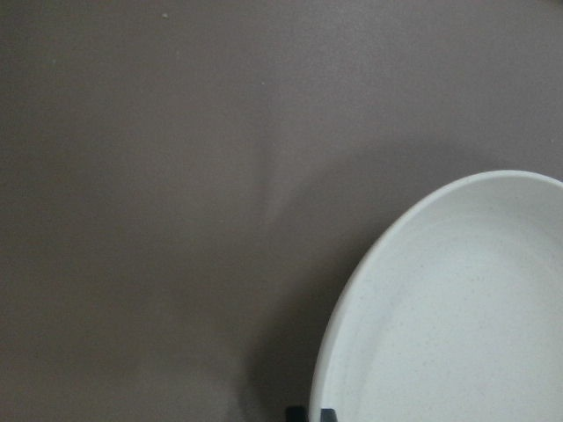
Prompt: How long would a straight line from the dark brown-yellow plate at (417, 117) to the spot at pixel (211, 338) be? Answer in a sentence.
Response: This image doesn't seem to have a dark brown-yellow plate in it.

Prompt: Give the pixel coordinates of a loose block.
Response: I don't see a loose block.

